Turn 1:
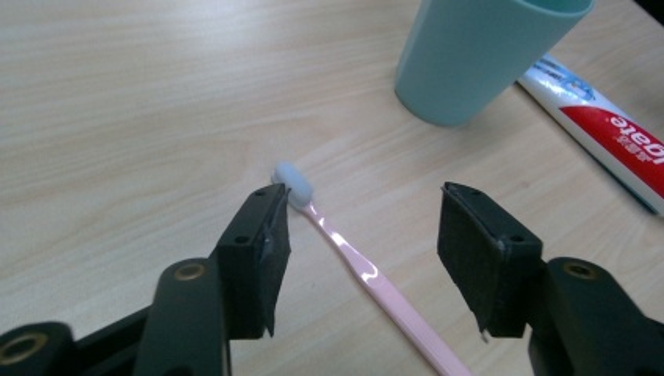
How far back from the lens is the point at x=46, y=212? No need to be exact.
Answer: Roughly 6 in from the viewpoint.
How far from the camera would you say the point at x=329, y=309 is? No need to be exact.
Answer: I'd say 7 in.
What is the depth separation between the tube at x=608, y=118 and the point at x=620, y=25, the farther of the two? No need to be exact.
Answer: About 6 in.
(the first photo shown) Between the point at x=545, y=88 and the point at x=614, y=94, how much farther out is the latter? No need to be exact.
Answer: Around 2 in, I think.
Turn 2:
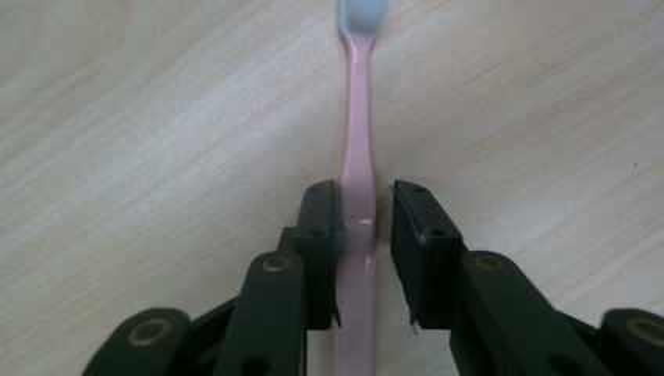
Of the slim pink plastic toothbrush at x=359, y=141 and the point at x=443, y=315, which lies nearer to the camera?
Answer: The point at x=443, y=315 is closer to the camera.
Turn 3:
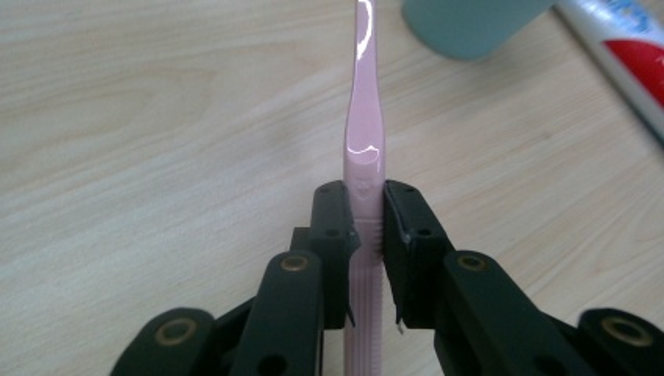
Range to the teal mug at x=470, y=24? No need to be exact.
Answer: 7 in from the camera.
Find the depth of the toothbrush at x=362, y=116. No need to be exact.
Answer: Roughly 4 in.
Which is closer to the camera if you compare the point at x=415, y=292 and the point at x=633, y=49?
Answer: It looks like the point at x=415, y=292 is nearer.
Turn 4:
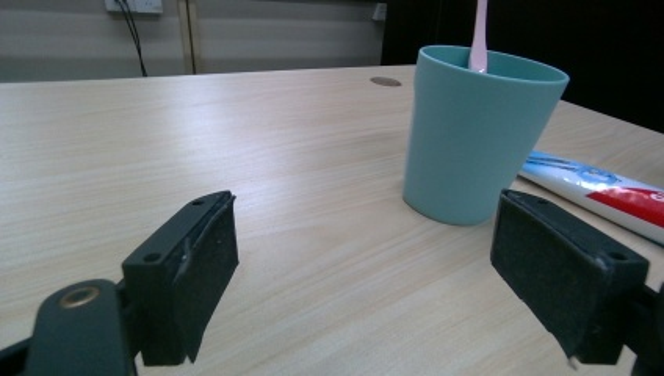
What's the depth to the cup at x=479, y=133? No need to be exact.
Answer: The cup at x=479, y=133 sits about 7 in away.
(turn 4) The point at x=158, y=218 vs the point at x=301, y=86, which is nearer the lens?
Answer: Looks like the point at x=158, y=218.
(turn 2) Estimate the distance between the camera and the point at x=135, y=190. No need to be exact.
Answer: The camera is 4 in from the point at x=135, y=190.
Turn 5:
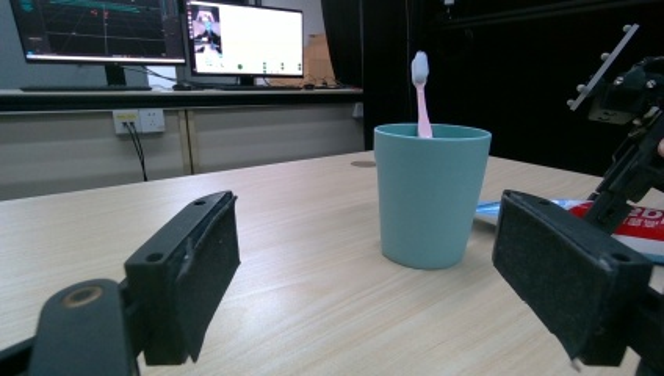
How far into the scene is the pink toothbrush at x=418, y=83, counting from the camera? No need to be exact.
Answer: It's roughly 12 in from the lens.
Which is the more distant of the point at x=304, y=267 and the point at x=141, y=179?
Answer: The farther one is the point at x=141, y=179.
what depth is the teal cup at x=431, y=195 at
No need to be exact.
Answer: Roughly 9 in.
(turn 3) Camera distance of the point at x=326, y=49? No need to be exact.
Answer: It's roughly 7 in from the lens.
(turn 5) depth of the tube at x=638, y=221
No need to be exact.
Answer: Maybe 11 in.
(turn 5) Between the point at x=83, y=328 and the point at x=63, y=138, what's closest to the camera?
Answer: The nearer one is the point at x=83, y=328.
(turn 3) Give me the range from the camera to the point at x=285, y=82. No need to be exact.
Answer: Somewhere near 7 in.
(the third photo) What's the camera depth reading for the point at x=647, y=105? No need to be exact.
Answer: It's 9 in away.
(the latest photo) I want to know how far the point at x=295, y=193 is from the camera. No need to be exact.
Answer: The depth is 17 in.
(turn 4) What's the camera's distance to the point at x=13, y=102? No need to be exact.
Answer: About 13 in.
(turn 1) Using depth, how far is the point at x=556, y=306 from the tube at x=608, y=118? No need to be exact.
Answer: Roughly 11 in.
